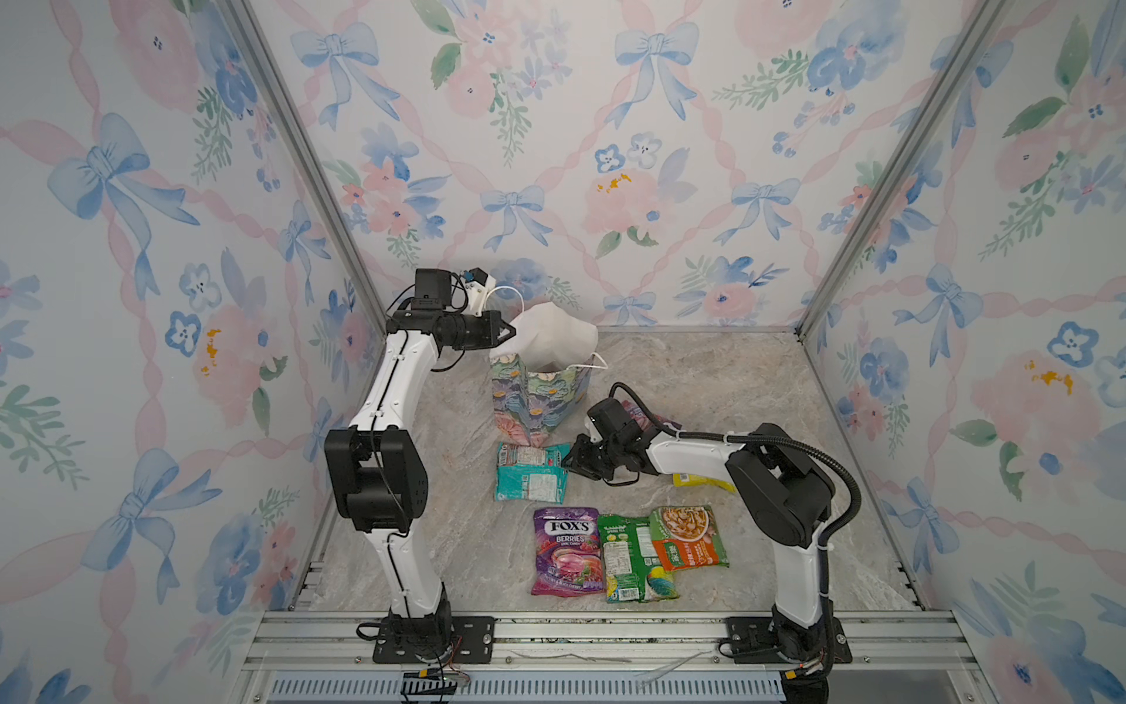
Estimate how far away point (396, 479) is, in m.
0.506
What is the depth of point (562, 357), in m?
1.035
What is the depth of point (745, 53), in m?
0.776
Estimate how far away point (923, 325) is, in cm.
85.1
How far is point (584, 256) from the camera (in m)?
1.096
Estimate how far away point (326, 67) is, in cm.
77.8
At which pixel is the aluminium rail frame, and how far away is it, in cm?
(536, 659), 74.1 cm
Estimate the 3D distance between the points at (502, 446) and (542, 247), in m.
0.489
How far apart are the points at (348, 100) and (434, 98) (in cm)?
16.1
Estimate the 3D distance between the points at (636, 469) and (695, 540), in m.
0.245
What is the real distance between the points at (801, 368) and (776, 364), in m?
0.060
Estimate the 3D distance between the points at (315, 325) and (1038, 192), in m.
1.283
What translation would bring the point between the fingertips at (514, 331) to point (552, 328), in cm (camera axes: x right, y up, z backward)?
7.7, 0.8, -3.2
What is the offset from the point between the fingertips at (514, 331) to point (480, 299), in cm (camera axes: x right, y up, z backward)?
-5.1, 5.0, 8.2
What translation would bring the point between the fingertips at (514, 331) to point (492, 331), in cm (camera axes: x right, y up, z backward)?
-2.5, -1.2, 10.8
